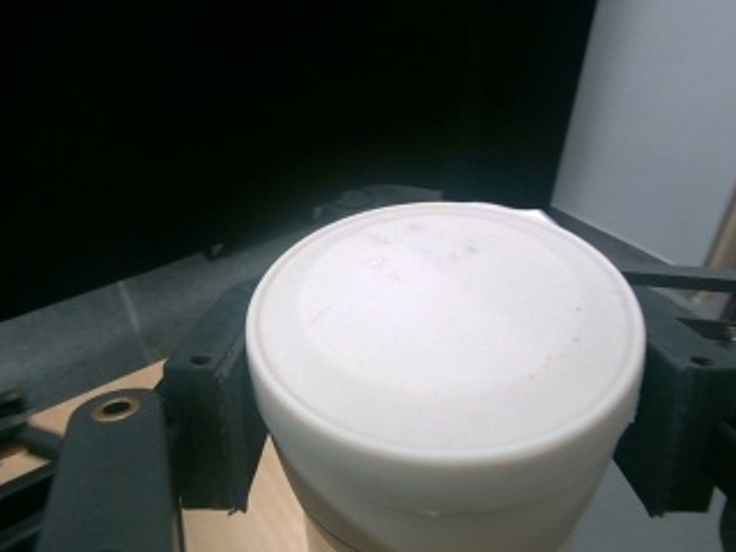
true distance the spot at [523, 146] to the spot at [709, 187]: 0.51 m.
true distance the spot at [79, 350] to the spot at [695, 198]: 1.79 m.
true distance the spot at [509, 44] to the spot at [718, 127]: 0.58 m.
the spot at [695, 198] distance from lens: 1.35 m.
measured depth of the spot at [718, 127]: 1.24 m.
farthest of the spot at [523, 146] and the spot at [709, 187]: The spot at [523, 146].
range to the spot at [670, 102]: 1.32 m.
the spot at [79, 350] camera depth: 1.44 m.
